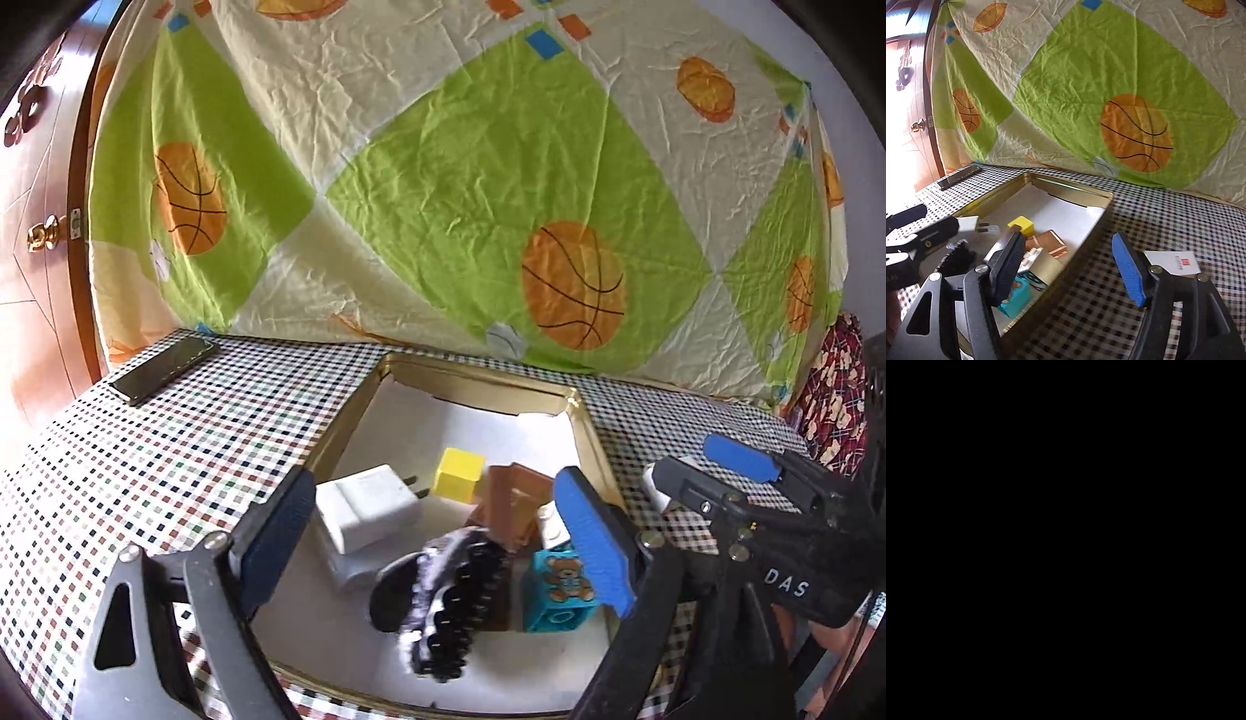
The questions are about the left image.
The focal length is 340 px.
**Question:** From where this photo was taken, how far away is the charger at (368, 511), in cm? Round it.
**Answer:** 15cm

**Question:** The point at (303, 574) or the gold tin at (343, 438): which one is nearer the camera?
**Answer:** the point at (303, 574)

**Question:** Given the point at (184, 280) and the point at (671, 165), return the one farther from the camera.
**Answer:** the point at (184, 280)

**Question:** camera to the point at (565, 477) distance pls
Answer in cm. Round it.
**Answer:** 11cm

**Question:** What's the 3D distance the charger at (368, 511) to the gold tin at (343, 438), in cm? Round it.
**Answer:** 10cm

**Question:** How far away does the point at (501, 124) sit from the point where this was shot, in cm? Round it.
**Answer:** 28cm

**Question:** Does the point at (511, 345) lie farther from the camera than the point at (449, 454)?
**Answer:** yes

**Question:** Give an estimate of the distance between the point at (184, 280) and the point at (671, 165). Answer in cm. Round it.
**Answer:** 67cm

